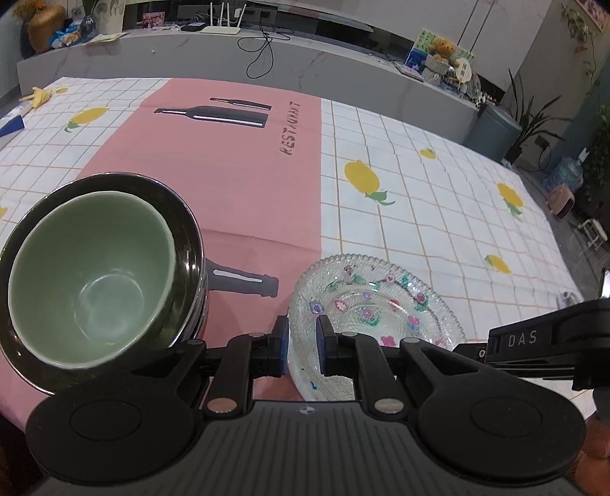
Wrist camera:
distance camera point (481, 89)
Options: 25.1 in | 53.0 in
53.0 in
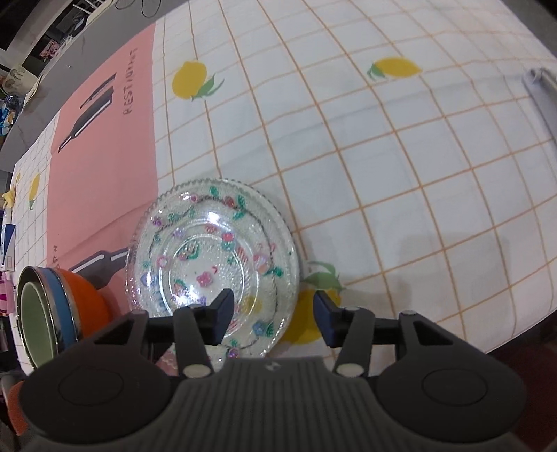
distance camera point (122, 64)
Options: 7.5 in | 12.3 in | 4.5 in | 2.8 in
12.3 in
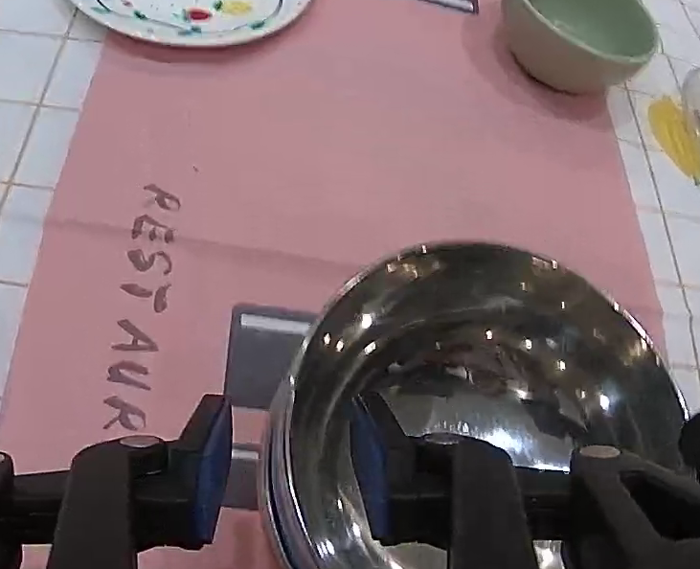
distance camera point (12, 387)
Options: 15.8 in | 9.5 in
9.5 in
